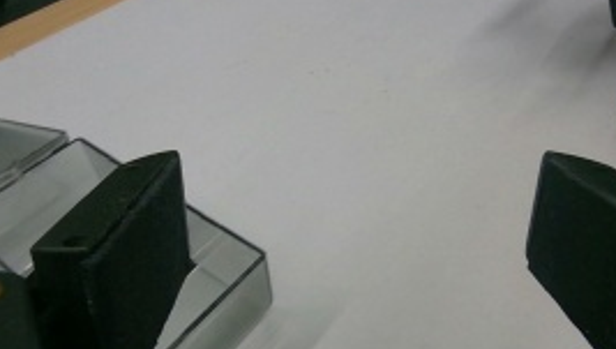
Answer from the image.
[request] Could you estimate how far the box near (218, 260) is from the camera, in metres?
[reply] Around 0.218 m
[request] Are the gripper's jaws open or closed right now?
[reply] They are open.
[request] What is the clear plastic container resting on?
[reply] It is resting on a white tabletop.
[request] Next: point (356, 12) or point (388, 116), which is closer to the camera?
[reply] Point (388, 116)
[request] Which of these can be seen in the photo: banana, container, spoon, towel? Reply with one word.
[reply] Container
